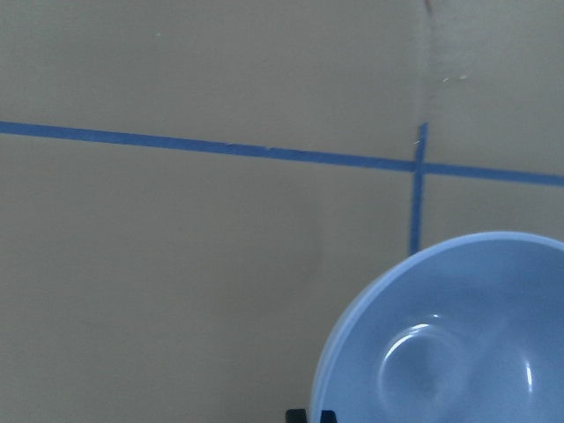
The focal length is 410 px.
Question: How far back from the lens is point (194, 392)?
Answer: 32.8 cm

Question: Measure point (129, 96) to point (261, 222), straight line.
Answer: 15.3 cm

Question: Estimate the camera's range to point (129, 96).
Answer: 34.5 cm

Question: Between point (9, 176) and point (444, 19), how far is it?
Answer: 40.1 cm

Question: How far back from the lens is point (370, 130)?
Answer: 35.8 cm

Question: Quick one: depth of point (9, 176)?
Answer: 33.2 cm

Question: Please report the distance between the lens and point (261, 222).
Answer: 34.3 cm

Question: How far back from the lens is point (444, 19)?
Answer: 37.3 cm

